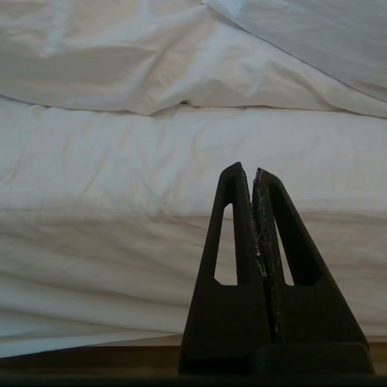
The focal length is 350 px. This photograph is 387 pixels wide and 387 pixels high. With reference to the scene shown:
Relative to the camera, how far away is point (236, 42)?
0.386 m

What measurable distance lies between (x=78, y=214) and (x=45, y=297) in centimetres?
14.8

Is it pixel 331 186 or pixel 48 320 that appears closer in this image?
pixel 331 186

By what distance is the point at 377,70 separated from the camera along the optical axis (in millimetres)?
337

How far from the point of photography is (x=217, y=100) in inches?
15.41

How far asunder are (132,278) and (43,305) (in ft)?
0.430

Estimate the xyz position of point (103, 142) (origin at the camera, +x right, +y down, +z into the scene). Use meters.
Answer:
(-0.097, -0.055, 0.385)

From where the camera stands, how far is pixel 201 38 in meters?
0.396

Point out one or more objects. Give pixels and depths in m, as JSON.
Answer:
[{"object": "duvet", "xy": [149, 161], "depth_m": 0.366}]

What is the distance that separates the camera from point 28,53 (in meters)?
0.374

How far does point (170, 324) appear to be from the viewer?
0.448 metres

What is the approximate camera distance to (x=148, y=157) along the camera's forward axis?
369 mm

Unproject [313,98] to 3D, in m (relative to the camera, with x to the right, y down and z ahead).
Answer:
(0.134, -0.107, 0.377)

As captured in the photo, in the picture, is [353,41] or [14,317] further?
[14,317]

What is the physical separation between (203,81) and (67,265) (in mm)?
253

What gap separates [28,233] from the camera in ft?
1.234

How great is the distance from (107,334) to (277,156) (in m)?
0.326
